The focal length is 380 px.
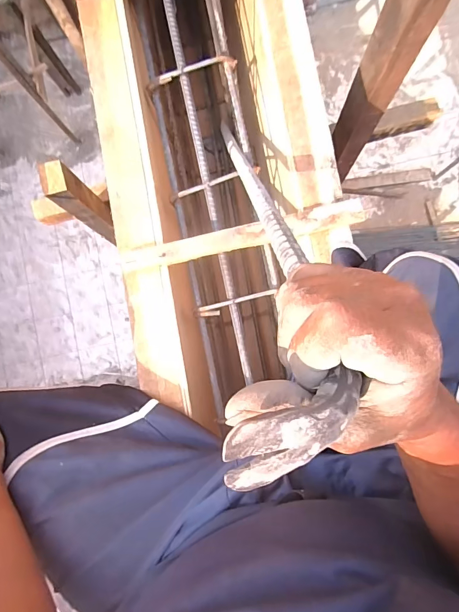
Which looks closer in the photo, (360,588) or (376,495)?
(360,588)

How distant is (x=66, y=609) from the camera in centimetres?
41.2

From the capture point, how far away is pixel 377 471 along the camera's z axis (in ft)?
1.249

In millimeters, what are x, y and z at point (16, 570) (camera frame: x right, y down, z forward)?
(-206, 256, 368)

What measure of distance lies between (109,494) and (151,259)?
30.7 centimetres

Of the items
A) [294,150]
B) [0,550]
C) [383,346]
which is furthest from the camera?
[294,150]

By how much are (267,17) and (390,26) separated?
182 mm

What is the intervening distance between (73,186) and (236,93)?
0.373m

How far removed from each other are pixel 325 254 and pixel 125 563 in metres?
0.450

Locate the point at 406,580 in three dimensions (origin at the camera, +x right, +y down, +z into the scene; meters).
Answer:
(0.124, 0.192, 0.263)

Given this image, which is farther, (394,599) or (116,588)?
(116,588)

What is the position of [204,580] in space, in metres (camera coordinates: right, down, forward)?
(-0.018, 0.206, 0.284)

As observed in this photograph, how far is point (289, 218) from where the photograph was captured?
0.531 metres

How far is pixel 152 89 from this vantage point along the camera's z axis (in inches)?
24.41

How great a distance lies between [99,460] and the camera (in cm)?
46.2

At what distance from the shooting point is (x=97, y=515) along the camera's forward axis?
1.415 ft

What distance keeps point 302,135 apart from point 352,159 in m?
0.429

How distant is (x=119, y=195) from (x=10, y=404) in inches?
12.59

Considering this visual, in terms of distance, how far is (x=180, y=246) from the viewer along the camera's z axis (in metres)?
0.539

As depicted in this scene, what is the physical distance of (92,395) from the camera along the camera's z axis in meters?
0.542

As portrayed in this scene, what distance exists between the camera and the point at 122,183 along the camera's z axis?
565 mm

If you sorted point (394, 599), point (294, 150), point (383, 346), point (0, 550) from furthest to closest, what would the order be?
1. point (294, 150)
2. point (0, 550)
3. point (394, 599)
4. point (383, 346)

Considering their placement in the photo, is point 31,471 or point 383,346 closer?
point 383,346
